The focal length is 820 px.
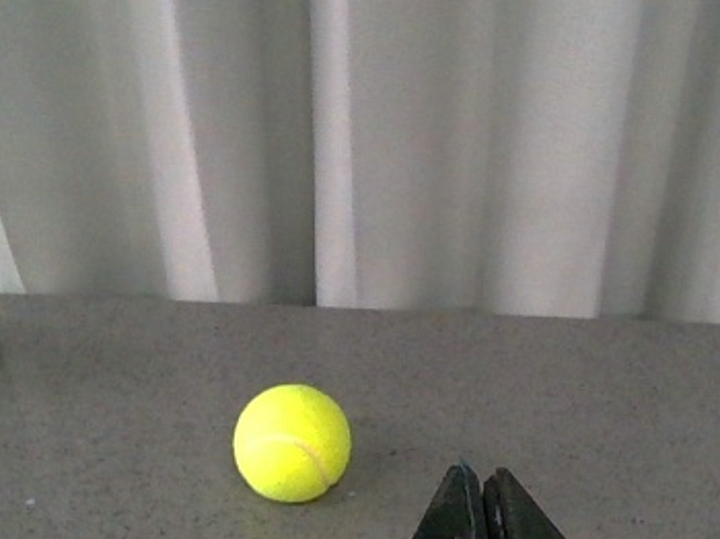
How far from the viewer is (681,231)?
0.663 metres

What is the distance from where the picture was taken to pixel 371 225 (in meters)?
0.639

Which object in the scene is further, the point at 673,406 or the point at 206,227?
the point at 206,227

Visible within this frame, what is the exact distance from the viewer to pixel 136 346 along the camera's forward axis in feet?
2.037

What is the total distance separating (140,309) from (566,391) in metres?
0.343

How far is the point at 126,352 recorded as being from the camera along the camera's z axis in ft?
2.018

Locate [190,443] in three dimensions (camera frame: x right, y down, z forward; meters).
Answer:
(-0.108, 0.111, 0.522)

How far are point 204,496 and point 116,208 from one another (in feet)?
0.969

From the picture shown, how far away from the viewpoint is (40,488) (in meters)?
0.484

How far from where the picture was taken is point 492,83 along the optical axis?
1.975 ft

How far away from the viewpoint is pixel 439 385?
22.85 inches

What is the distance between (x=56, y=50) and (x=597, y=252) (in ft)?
1.432

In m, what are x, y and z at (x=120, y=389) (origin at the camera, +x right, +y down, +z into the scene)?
(-0.166, 0.084, 0.572)

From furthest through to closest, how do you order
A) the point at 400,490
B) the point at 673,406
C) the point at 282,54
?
the point at 282,54 → the point at 673,406 → the point at 400,490

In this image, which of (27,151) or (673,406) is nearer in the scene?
(673,406)

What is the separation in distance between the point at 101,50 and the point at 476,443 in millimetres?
391

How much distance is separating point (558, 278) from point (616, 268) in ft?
0.176

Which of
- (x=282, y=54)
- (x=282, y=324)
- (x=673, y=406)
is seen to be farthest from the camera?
(x=282, y=324)

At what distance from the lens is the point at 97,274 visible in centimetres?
70.7

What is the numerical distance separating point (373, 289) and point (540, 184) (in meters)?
0.157

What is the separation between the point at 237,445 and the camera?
459mm

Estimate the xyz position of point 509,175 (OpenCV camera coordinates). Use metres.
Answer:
(0.115, -0.072, 0.633)

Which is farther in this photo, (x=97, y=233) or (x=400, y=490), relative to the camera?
(x=97, y=233)
